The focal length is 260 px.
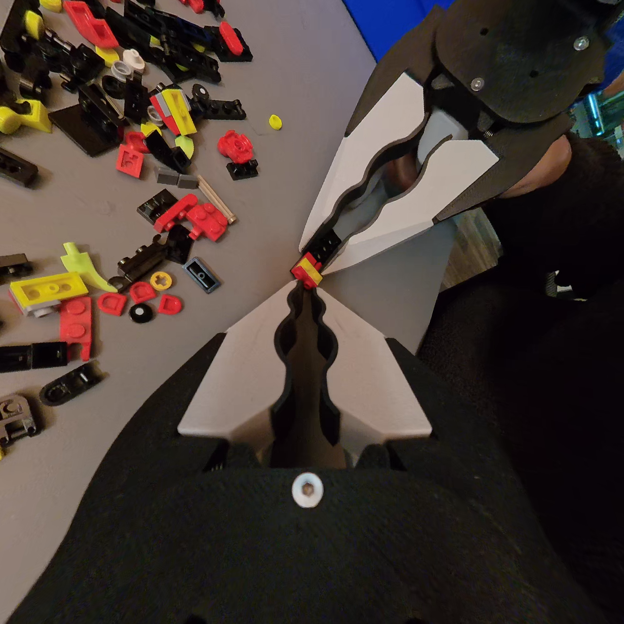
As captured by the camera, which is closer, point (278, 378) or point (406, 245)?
point (278, 378)

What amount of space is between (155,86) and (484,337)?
27.5 centimetres

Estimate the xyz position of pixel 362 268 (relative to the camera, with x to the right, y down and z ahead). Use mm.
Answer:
(38, -32, 195)

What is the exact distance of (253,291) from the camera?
0.137 m

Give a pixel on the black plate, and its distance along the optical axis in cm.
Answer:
(325, 245), 16.5 cm

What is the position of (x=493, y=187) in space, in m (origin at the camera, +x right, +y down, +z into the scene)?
(0.088, -0.060, 0.127)

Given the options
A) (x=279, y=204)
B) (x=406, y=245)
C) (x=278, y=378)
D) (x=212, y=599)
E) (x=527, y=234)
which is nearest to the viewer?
(x=212, y=599)

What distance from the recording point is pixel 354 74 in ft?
0.762

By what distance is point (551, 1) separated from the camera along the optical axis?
0.115 metres

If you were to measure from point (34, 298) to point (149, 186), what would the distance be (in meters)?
0.062

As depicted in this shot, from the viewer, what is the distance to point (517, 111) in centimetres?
12.0

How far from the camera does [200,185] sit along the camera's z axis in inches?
4.92

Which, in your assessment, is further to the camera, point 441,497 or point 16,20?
point 16,20

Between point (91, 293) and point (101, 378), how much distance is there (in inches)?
1.22

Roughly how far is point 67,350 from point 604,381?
0.882ft

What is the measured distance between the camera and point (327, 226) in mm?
147

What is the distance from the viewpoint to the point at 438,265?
272mm

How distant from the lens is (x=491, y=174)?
0.127 m
